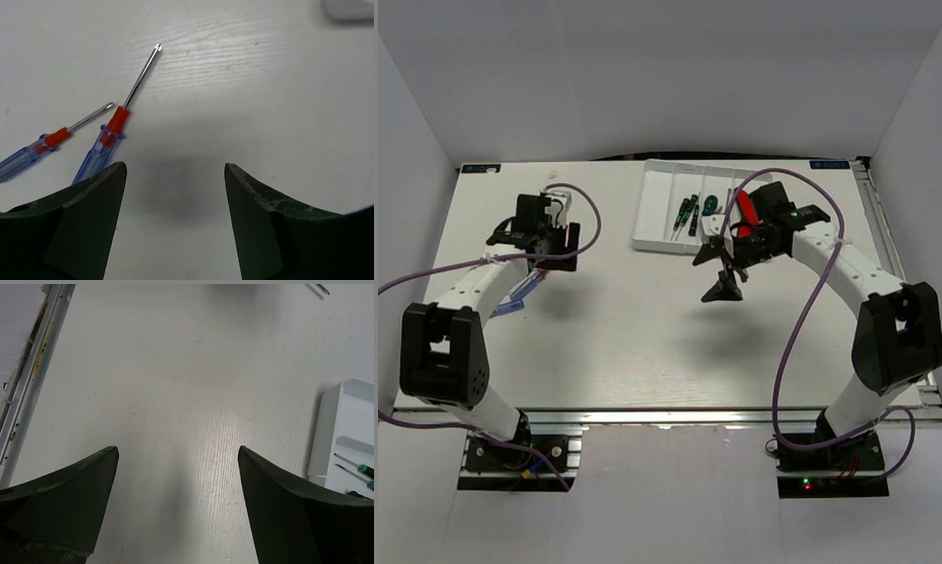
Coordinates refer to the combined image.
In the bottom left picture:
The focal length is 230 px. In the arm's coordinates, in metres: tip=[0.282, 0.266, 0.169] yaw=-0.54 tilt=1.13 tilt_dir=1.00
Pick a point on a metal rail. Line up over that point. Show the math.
Metal rail: at (35, 359)
Going straight down, the gripper lands at: (173, 468)
Offset right in the picture ≈ -0.201 m
Offset up in the picture ≈ 0.149 m
Picture right, in the arm's axes = (cos(yaw), sin(yaw)) = (cos(-0.54), sin(-0.54)) = (0.858, -0.514)
Picture up, in the arm's axes = (-sin(yaw), cos(yaw)) = (0.514, 0.858)
Move = offset right × picture right + offset up × picture up = -0.201 × (0.858, -0.514) + 0.149 × (0.514, 0.858) = (-0.096, 0.231) m
New position = tip + move = (0.282, 0.266) + (-0.096, 0.231) = (0.186, 0.497) m
Distance to move = √((-0.096)² + 0.231²) = 0.250 m
Lined up before moving (within 0.02 m)? 0.250 ≥ 0.02, so no
